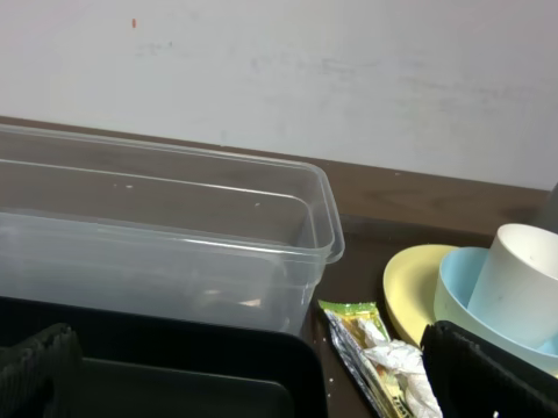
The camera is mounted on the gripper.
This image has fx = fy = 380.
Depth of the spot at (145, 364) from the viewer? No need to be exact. About 10 in
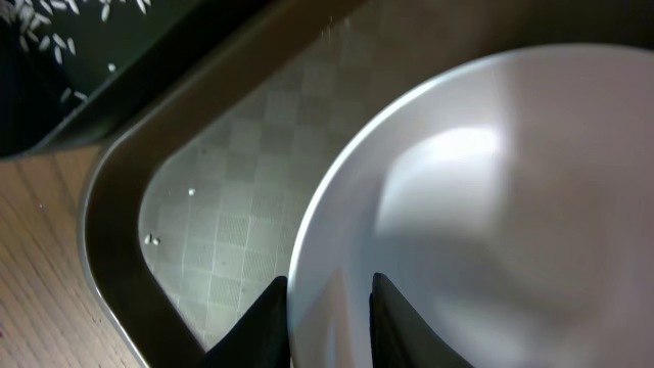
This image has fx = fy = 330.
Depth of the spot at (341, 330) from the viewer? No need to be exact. About 4 in
